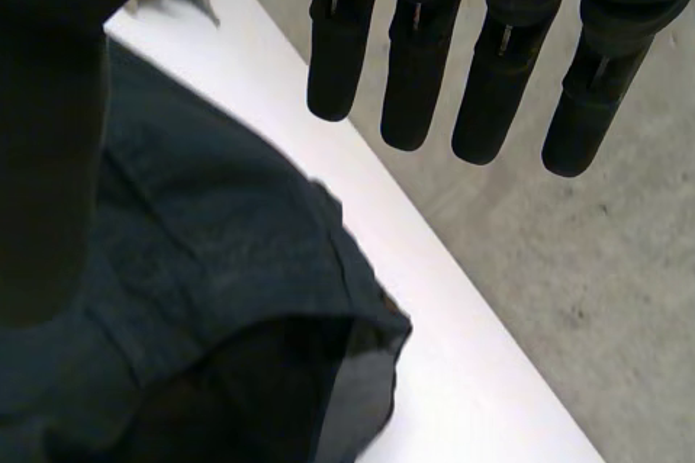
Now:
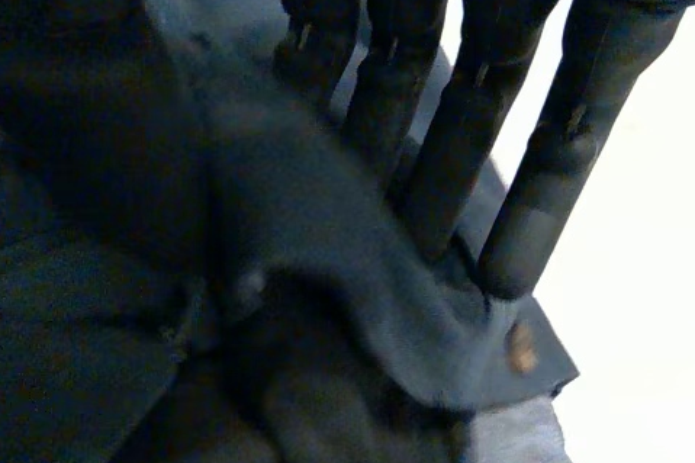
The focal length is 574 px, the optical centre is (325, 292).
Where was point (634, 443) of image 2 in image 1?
[502, 391]
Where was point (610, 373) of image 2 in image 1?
[491, 344]
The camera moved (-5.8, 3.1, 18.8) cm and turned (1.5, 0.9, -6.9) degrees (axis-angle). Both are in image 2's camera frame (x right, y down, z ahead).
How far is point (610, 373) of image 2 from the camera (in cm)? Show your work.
Same point in image 1: (491, 344)
Lens distortion: small
Without the rotation = (491, 344) rotated by (-1.5, -0.9, 6.9) degrees = (473, 378)
Parallax in x = 473 - 610 = -137 px
Pixels from centre = 473 - 325 = 148 px
Depth = (focal length · move right - pixels from centre · move ahead) / parallax = (574 · (-5.8) - 148 · 18.8) / (-137) = (-3329.2 - 2782.4) / (-137) = -6111.6 / (-137) = 44.6 cm
